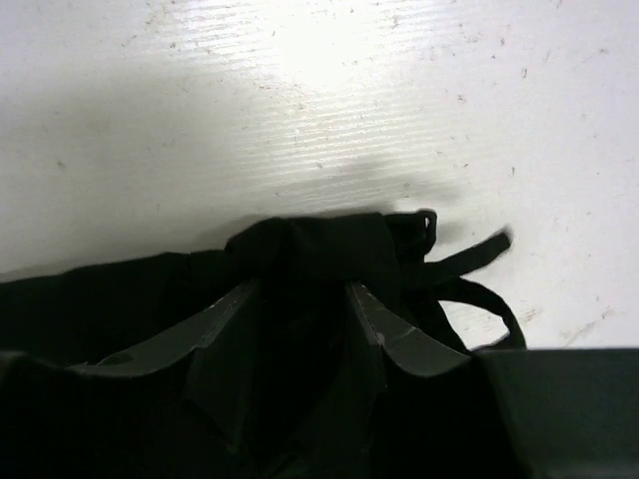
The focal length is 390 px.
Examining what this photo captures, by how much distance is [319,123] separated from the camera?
157 millimetres

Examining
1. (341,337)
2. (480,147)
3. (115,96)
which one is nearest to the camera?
(115,96)

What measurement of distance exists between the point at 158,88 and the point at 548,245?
0.210 meters

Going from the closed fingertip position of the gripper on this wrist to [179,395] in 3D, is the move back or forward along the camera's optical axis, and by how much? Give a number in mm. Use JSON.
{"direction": "back", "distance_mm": 83}

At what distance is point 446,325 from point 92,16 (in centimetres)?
19.5

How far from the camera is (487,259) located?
20.6 cm

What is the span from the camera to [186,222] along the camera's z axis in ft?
0.513

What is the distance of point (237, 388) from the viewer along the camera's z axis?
0.368 ft

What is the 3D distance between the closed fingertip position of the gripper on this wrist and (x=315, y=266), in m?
0.009

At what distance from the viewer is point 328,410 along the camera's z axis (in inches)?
6.26

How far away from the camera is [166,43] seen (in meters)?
0.132

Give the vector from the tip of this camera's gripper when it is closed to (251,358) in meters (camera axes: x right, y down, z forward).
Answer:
(-0.019, 0.023, -0.016)

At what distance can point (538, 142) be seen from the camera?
0.624ft

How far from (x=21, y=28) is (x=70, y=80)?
0.018m

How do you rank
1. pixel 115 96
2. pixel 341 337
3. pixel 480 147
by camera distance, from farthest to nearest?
pixel 480 147 → pixel 341 337 → pixel 115 96

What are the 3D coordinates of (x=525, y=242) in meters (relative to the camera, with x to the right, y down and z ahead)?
(0.111, -0.001, 0.213)

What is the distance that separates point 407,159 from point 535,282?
0.386 ft

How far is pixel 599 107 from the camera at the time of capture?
193 mm

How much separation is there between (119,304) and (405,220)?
125 millimetres

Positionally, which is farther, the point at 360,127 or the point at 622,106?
the point at 622,106

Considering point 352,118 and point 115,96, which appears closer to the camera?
point 115,96

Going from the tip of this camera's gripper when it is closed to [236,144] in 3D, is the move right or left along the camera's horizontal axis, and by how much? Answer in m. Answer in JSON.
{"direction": "left", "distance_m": 0.027}

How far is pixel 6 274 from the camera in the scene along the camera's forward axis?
14.5cm

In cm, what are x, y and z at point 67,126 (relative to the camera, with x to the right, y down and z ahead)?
(-8.8, -4.1, 13.3)

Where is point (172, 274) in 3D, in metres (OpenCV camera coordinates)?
(-0.060, 0.012, 0.157)

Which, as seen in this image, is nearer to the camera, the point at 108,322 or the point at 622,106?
the point at 108,322

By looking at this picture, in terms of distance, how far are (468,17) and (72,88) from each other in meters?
0.152
